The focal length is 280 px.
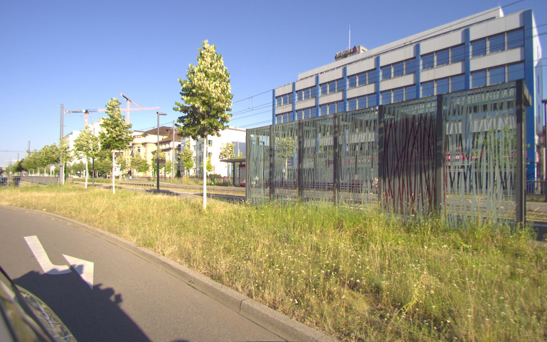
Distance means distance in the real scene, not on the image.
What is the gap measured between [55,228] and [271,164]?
21.0 feet

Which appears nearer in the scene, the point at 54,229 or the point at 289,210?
the point at 289,210

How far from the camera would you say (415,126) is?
606 cm

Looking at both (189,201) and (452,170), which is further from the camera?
(189,201)

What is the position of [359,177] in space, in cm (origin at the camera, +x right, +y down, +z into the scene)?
(215, 17, 676)

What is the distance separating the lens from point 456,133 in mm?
5386

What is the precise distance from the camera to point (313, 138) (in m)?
7.85

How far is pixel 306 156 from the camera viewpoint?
799 cm

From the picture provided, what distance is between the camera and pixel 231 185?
32280 millimetres

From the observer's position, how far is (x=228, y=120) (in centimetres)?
925

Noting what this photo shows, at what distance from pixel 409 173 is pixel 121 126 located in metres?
15.9

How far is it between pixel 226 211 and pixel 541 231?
7.21 metres

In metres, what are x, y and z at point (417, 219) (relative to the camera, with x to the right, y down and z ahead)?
(3.10, 1.01, 5.95)

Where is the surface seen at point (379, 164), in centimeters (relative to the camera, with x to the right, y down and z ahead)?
(247, -13, 638)

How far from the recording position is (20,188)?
24.1 m

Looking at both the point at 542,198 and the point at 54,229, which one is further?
the point at 542,198

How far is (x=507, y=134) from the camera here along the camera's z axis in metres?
4.85

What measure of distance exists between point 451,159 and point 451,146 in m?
0.24

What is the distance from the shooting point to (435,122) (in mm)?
5746

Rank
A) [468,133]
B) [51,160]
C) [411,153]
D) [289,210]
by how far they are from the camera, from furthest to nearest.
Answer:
[51,160], [289,210], [411,153], [468,133]

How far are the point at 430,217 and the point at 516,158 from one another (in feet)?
5.71

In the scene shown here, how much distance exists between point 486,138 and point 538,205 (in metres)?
9.17

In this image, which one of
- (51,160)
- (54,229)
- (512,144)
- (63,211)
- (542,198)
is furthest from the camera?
(51,160)
